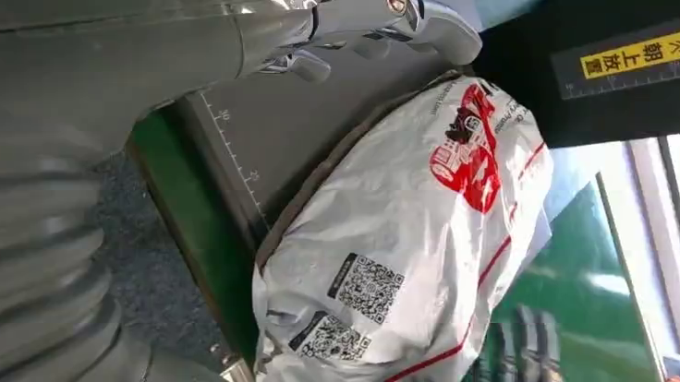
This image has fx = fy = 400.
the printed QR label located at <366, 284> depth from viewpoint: 25 cm
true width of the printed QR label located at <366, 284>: 4 cm
